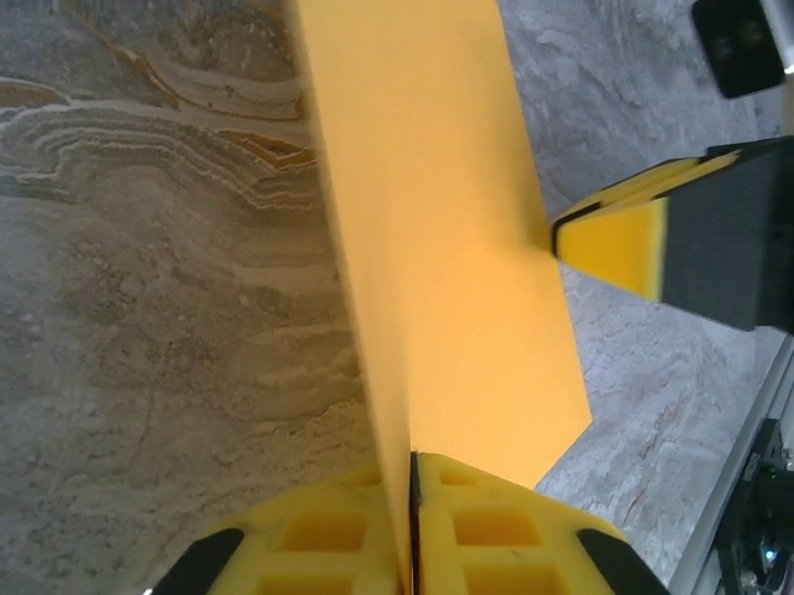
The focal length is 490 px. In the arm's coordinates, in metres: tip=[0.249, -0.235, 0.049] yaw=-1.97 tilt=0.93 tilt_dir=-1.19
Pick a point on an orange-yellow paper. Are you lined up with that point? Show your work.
Orange-yellow paper: pixel (467, 346)
Spot straight below the gripper: (301, 455)
Gap right in the picture ≈ 0.059 m
Gap up in the picture ≈ 0.029 m
Picture right, in the arm's axes = (cos(yaw), sin(yaw)) = (cos(-1.97), sin(-1.97)) = (-0.389, -0.921)
Picture up, in the arm's axes = (-sin(yaw), cos(yaw)) = (0.921, -0.389)
Move = gap right × picture right + gap up × picture up = 0.059 × (-0.389, -0.921) + 0.029 × (0.921, -0.389) = (0.004, -0.066) m
New position = tip + move = (0.249, -0.235) + (0.004, -0.066) = (0.253, -0.301) m
Distance to move = √(0.004² + (-0.066)²) = 0.066 m
Lined up (within 0.02 m)? 0.066 ≥ 0.02, so no
